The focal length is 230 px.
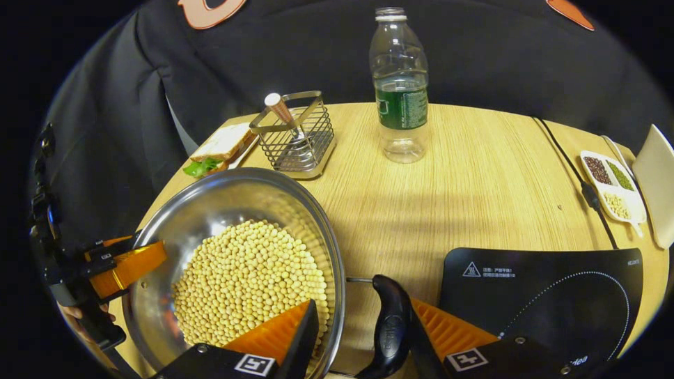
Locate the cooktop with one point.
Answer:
(546, 297)

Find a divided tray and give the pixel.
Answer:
(613, 186)

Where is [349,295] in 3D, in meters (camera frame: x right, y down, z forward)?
(0.010, 0.105, 0.175)

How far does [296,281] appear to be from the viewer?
0.178 meters

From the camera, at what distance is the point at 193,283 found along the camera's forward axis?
194mm

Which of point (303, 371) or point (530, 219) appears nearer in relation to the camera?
point (303, 371)

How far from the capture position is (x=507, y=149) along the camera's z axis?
10.07 inches

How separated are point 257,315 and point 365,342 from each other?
0.324 ft

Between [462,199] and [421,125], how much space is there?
11.1cm

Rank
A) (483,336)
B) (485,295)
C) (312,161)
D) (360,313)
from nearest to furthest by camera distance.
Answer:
1. (483,336)
2. (485,295)
3. (360,313)
4. (312,161)

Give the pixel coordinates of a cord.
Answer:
[575, 172]

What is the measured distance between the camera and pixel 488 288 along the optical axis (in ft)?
0.420

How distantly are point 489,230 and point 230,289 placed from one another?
0.890 ft

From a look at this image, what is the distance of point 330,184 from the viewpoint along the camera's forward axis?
28.7 cm

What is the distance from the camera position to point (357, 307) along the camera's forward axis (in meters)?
0.165

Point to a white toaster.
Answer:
(662, 182)

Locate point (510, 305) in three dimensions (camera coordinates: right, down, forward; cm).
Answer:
(13.4, 10.0, 11.0)

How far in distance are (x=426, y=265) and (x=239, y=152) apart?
0.347m

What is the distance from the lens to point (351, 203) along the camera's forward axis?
10.01 inches

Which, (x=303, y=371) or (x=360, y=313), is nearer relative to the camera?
(x=303, y=371)

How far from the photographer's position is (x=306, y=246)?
7.77 inches
